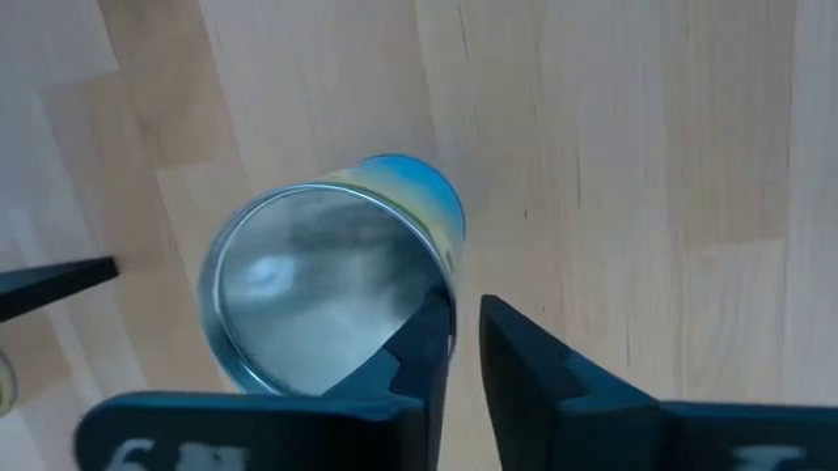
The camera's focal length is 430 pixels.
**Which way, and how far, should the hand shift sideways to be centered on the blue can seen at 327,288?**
3.8 centimeters to the left.

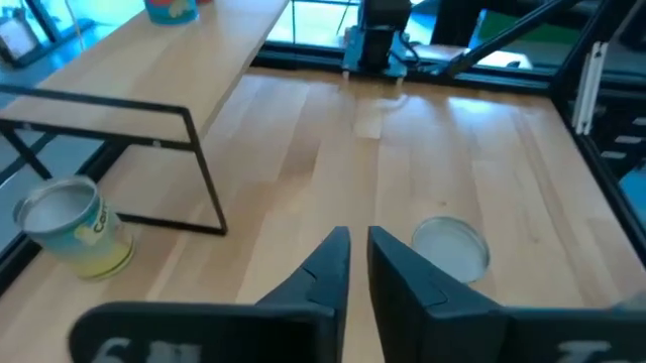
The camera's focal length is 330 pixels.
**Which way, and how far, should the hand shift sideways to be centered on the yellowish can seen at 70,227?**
24.1 centimeters to the left.

